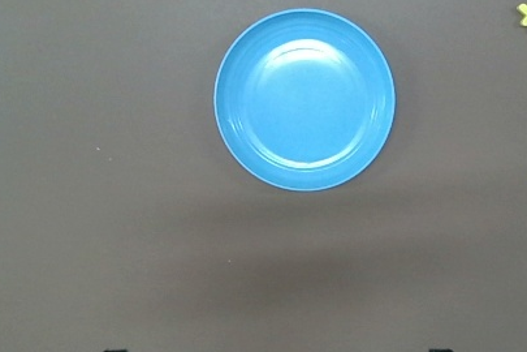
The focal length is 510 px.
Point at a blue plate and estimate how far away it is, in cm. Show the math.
Location: (303, 99)
Edge pixels: (305, 9), (305, 190)
Size in pixels = 190 − 9 = 181 px
Physical size ≈ 19.7 cm
Distance = focal length × physical size / size in pixels = 510 × 19.7 / 181 = 55.5 cm
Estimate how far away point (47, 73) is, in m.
0.567
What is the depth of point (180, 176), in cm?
58.9
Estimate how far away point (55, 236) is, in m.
0.602
